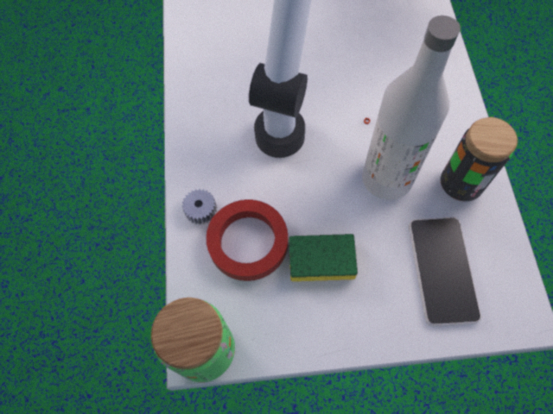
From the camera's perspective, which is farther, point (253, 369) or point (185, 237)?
point (185, 237)

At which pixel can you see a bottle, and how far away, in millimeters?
(410, 116), 555 millimeters

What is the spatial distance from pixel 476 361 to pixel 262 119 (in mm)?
1148

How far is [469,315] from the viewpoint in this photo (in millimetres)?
653

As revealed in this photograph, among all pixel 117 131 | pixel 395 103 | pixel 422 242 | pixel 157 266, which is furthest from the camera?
pixel 117 131

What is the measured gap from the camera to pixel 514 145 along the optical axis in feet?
2.028

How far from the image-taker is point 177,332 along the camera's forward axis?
539 mm

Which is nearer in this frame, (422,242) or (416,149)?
(416,149)

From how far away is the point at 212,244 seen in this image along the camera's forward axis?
2.248ft

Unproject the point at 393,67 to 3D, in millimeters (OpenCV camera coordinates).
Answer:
(193, -230, 832)

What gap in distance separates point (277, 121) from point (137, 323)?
1.101 metres

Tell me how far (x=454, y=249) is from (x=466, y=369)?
0.976 meters

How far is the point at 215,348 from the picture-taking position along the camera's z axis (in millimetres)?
533

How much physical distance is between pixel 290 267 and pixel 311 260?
30 mm

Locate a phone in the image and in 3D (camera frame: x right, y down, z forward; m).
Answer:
(444,272), at (0.225, 0.089, 0.677)

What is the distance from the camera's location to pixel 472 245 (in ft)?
2.299

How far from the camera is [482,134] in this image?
0.626m

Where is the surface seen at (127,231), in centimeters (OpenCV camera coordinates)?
(-50.8, 8.4, 171.8)

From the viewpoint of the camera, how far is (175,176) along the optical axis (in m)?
0.758
